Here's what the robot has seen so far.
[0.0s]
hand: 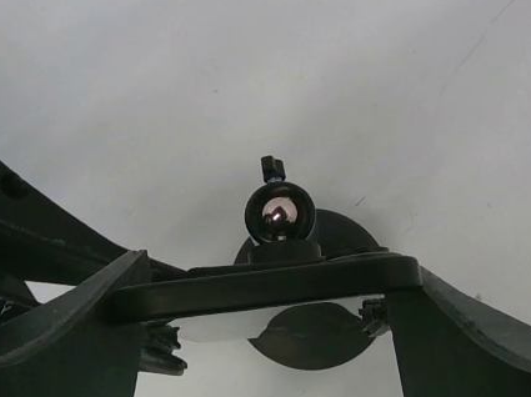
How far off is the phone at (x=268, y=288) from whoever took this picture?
approximately 4.4 inches
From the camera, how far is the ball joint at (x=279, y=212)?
approximately 7.6 inches
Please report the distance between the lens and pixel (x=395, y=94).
approximately 15.2 inches
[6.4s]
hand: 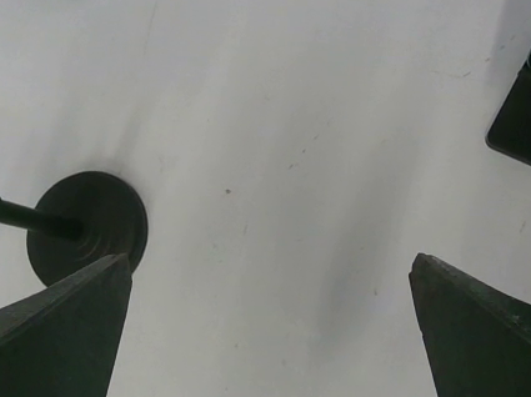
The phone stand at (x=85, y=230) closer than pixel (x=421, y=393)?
no
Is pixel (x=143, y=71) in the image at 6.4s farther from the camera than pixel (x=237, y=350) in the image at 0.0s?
yes
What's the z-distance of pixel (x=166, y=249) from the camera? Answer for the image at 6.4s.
approximately 16.4 inches
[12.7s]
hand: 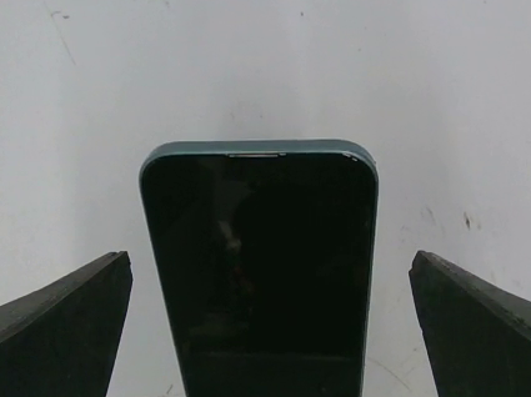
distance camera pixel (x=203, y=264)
approximately 6.4 inches
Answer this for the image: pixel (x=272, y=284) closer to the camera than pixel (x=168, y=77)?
yes
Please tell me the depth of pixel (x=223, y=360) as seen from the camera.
approximately 7.3 inches
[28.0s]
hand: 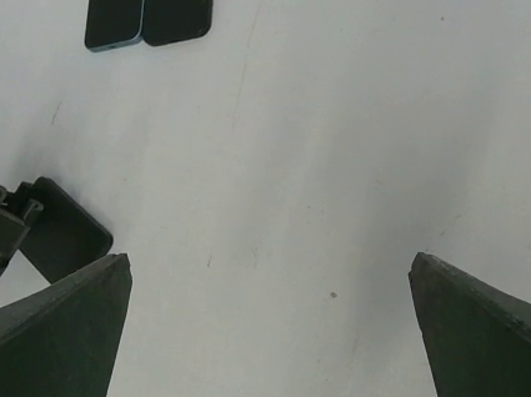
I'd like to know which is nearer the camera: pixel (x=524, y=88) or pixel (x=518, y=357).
pixel (x=518, y=357)
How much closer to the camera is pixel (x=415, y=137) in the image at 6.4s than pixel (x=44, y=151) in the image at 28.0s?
4.2 inches
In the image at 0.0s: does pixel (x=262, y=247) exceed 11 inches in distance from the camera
no
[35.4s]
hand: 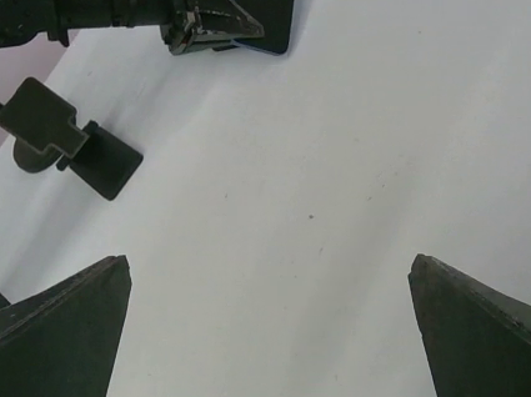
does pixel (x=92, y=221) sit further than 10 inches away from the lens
yes
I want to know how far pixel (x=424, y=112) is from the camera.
approximately 17.5 inches
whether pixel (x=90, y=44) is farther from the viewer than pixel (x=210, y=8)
yes
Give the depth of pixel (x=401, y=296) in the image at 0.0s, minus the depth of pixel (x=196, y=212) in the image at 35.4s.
-15.6 inches
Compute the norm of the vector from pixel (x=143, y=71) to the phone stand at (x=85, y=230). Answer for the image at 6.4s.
approximately 6.2 inches
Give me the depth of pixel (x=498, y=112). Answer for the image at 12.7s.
approximately 12.5 inches
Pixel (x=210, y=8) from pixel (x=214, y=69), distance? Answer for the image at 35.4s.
approximately 4.5 inches
